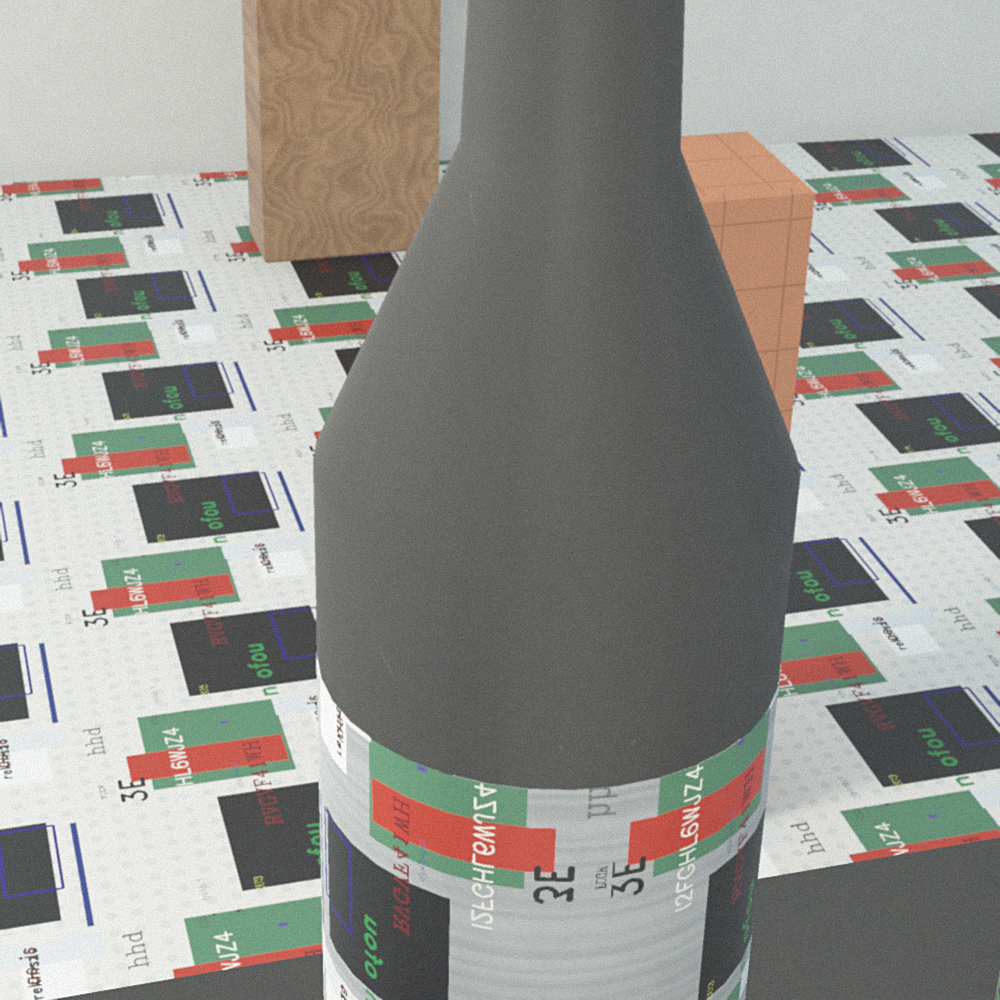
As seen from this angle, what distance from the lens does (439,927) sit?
0.335m

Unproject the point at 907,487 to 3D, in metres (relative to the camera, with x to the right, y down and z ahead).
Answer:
(0.460, -0.014, 2.399)

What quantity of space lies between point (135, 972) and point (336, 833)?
54.81 inches

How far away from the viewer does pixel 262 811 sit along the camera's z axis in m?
1.859

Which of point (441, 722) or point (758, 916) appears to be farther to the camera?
point (758, 916)

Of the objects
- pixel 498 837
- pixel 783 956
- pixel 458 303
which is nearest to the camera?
pixel 458 303

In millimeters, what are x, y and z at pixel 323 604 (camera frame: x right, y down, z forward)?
(-28, 16, 332)

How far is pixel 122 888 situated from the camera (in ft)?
5.792

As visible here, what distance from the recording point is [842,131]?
3384 millimetres

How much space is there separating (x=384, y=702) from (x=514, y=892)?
36 mm

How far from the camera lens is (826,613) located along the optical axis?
216.3cm

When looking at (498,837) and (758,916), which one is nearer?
(498,837)

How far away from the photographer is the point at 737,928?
35.4cm

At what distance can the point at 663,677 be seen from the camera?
0.311 metres

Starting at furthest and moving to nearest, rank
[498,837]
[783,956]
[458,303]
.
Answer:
[783,956] > [498,837] > [458,303]

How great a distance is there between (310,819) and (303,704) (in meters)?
0.174

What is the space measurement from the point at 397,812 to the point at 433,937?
2.3 cm

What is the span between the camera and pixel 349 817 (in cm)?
34.1

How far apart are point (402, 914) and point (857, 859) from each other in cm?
153.7

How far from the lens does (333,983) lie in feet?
1.205

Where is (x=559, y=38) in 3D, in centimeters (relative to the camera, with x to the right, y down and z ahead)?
(0.8, -6.2, 28.4)

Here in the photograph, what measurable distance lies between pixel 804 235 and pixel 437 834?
51.31 inches
